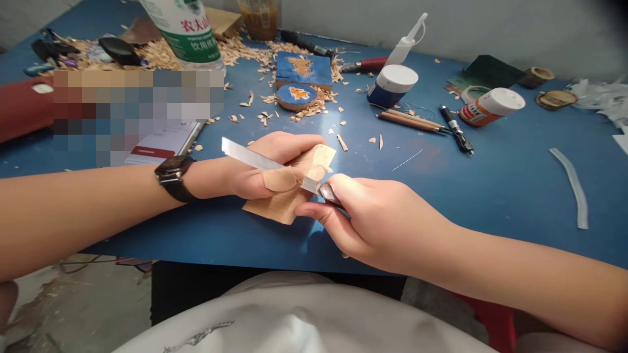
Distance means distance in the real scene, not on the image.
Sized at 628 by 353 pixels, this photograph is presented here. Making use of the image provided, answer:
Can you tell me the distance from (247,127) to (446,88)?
43.6cm

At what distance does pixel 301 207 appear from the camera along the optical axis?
0.115 m

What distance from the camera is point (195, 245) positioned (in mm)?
168

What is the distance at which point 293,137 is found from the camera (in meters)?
0.139

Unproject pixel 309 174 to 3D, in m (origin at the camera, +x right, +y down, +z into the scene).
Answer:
(-0.001, -0.005, 0.126)

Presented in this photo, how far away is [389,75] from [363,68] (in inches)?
4.53

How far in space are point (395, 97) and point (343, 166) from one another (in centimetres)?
19.3

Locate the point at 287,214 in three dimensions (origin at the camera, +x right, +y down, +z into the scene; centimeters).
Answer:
(-1.8, 3.6, 11.5)

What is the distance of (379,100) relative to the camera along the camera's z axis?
273mm

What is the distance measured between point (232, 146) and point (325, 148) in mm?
77

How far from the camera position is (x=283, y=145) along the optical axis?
0.133 metres

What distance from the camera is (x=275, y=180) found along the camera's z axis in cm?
9.3

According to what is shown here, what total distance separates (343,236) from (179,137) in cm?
25.1

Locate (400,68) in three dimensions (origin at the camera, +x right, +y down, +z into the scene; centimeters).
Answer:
(14.3, -23.5, 24.6)

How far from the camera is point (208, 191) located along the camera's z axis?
0.459 feet

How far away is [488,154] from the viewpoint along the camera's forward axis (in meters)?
0.278

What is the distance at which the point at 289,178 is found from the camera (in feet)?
0.310
